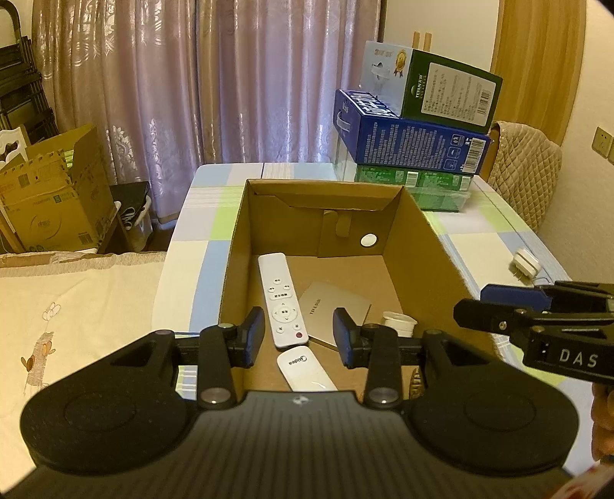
Is the long white remote @ (279, 299) skinnier than 80 mm?
Answer:
yes
which direction does the white plug adapter @ (526, 264) need to be dragged to reach the white Midea remote @ (307, 368), right or left?
Answer:
left
The open cardboard box @ (426, 245): which way does the white Midea remote @ (307, 368) have to move to get there, right or left?
Answer:
right
Looking at this image, is the white plug adapter @ (526, 264) placed to the right or the left of the long white remote @ (279, 299)?
Answer:
right
In image coordinates, must the white plug adapter @ (526, 264) move up or down to reach the white Midea remote @ (307, 368)?
Answer:
down
Which way, up or down in the image, would the open cardboard box @ (426, 245) have to slide to end up at the white Midea remote @ (307, 368)?
Answer:
down
